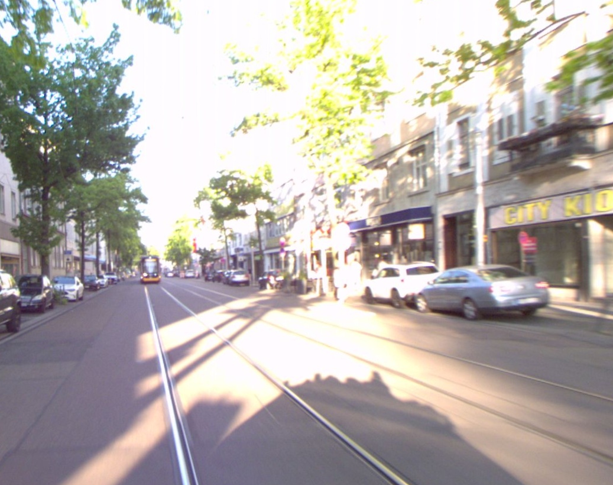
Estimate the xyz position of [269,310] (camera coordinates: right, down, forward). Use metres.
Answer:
(-1.63, 2.58, 20.62)

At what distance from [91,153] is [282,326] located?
45.8 feet

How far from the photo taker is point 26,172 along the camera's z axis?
86.1 ft

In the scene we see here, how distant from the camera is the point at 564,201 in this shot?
2019 centimetres

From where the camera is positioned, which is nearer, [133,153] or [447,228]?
[133,153]

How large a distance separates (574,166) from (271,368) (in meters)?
14.0

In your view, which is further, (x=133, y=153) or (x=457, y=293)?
(x=133, y=153)

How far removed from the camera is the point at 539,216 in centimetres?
2120

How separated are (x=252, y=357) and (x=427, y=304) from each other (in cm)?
959

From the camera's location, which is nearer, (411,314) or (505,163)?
(411,314)

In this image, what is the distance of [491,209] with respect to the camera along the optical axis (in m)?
23.6

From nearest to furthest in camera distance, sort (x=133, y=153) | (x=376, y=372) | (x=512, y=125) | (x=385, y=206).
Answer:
(x=376, y=372), (x=512, y=125), (x=133, y=153), (x=385, y=206)

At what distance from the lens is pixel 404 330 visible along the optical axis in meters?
14.3

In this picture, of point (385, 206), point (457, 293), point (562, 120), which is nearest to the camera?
point (457, 293)

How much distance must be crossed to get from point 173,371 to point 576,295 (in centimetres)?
1533

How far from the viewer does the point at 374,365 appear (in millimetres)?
9247

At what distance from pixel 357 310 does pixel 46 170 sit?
15.9 metres

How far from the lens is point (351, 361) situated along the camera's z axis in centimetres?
964

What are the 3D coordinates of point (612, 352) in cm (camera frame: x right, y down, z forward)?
(528, 206, 1149)

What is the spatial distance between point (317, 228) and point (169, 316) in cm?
2714

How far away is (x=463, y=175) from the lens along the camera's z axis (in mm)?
26106

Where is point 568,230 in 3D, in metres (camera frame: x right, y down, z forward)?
(9.78, -0.36, 24.97)

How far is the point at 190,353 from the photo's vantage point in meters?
10.4
